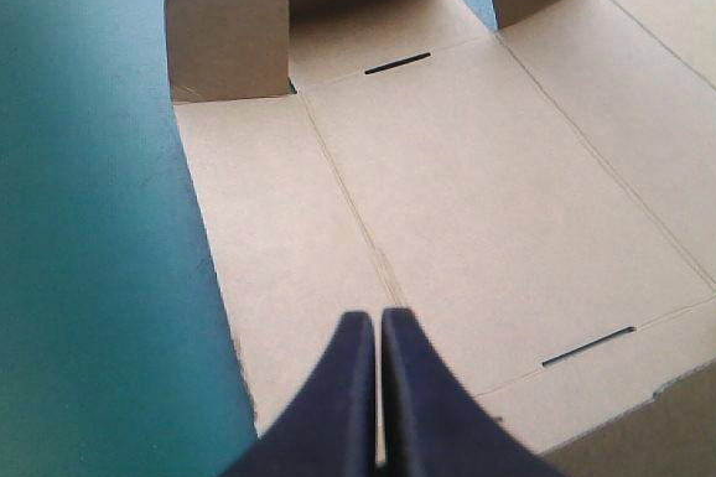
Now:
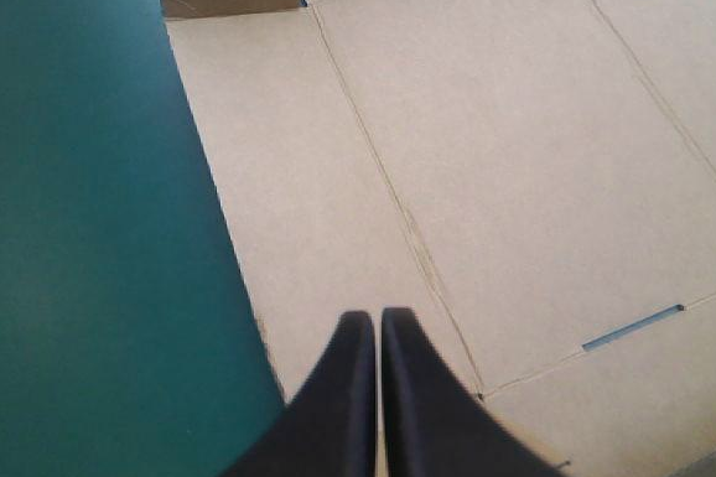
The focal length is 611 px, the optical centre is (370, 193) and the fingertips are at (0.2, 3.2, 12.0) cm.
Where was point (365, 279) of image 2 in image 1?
[338, 306]
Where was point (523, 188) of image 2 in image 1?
[484, 231]
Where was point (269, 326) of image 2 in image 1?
[245, 345]
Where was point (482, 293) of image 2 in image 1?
[447, 318]
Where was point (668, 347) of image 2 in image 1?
[622, 363]
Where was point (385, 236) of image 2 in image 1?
[358, 270]
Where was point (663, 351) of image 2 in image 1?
[617, 367]
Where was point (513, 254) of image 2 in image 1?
[476, 285]
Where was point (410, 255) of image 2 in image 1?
[381, 286]
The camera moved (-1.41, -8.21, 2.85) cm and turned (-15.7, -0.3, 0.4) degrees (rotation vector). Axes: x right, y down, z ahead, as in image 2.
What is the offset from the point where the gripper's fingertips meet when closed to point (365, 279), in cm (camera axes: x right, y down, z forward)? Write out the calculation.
In image 1: (338, 306)
Lens distortion: small
Without the rotation = (338, 306) rotated by (15.7, 0.3, -0.4) degrees = (342, 137)
Disparity in y = 137 - 279 = -142 px
Pixels from centre = 137 - 193 = -56 px
Depth = (focal length * move down - pixels from centre * move ahead) / disparity = (611 * (-8.21) - (-56) * 2.85) / (-142) = (-5016.31 - (-159.6)) / (-142) = -4856.71 / (-142) = 34.2 cm
Right of the camera = (x - centre x) * depth / focal length = (365 - 370) * 34.2 / 611 = -0.3 cm
Down from the camera = (y - centre y) * depth / focal length = (279 - 193) * 34.2 / 611 = 4.8 cm
Offset = (right, down, depth) - fingertips = (-0.3, 4.8, 34.2) - (0.2, 3.2, 12.0) = (-0.5, 1.6, 22.2) cm
Is that point where the fingertips would close? no
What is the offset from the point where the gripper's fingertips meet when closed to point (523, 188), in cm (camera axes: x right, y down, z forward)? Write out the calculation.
In image 1: (484, 231)
Lens distortion: small
Without the rotation = (484, 231) rotated by (15.7, 0.3, -0.4) degrees = (489, 61)
Disparity in y = 61 - 188 = -127 px
Pixels from centre = 61 - 193 = -132 px
Depth = (focal length * move down - pixels from centre * move ahead) / disparity = (611 * (-8.21) - (-132) * 2.85) / (-127) = (-5016.31 - (-376.2)) / (-127) = -4640.11 / (-127) = 36.5 cm
Right of the camera = (x - centre x) * depth / focal length = (523 - 370) * 36.5 / 611 = 9.1 cm
Down from the camera = (y - centre y) * depth / focal length = (188 - 193) * 36.5 / 611 = -0.3 cm
Offset = (right, down, depth) - fingertips = (9.1, -0.3, 36.5) - (0.2, 3.2, 12.0) = (8.9, -3.5, 24.5) cm
Is that point where the fingertips would close? no
